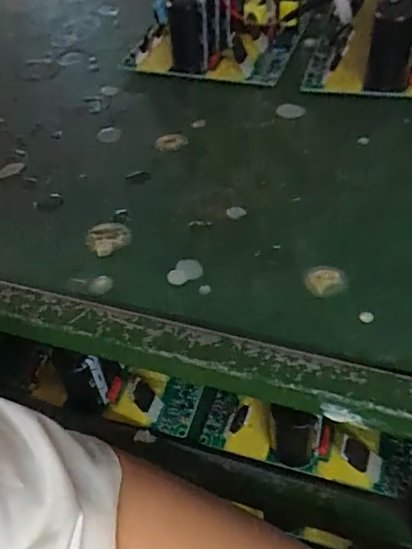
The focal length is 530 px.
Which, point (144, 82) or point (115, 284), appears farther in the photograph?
point (144, 82)

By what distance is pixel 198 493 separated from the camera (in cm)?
28.6

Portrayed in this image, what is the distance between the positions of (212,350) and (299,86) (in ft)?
0.930

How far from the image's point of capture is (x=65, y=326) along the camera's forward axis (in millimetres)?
258

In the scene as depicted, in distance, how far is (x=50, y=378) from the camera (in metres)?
0.370

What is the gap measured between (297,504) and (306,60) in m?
0.368

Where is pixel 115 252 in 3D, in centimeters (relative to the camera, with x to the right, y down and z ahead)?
(-5.3, -1.2, 31.7)

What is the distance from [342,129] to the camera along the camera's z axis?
15.76 inches

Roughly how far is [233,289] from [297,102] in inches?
8.24

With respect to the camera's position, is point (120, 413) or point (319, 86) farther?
point (319, 86)

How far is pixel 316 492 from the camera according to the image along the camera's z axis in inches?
12.28

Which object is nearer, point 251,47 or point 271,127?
point 271,127

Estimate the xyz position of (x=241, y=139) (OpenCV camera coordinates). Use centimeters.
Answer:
(2.6, -9.8, 40.4)

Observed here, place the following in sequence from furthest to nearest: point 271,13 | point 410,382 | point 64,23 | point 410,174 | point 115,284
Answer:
point 64,23 → point 271,13 → point 410,174 → point 115,284 → point 410,382

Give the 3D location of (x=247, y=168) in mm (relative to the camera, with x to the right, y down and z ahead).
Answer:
(28, -71, 377)

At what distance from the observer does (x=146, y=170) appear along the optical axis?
374mm

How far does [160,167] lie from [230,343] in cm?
17.3

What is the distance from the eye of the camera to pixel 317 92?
441 mm

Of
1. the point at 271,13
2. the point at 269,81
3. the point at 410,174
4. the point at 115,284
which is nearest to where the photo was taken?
the point at 115,284

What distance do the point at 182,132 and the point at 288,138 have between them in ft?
0.261

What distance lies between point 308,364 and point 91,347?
0.105 m

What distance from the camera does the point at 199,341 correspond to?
9.76 inches

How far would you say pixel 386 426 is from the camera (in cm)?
22.5
